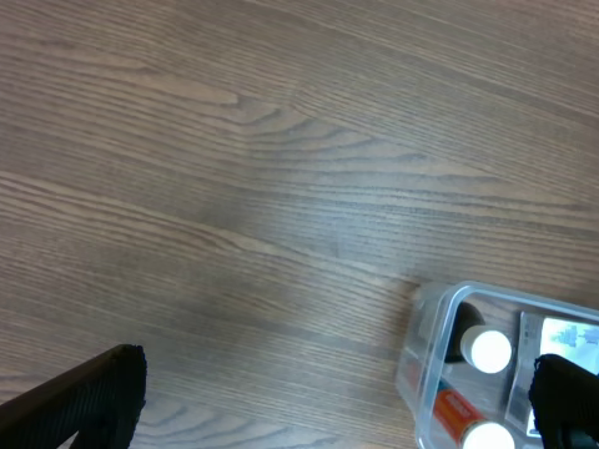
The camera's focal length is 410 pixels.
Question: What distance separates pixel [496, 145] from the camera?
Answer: 39.2 centimeters

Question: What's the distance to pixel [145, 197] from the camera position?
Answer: 37.1 centimeters

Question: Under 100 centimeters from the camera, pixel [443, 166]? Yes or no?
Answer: Yes

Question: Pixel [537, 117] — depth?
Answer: 39.6 centimeters

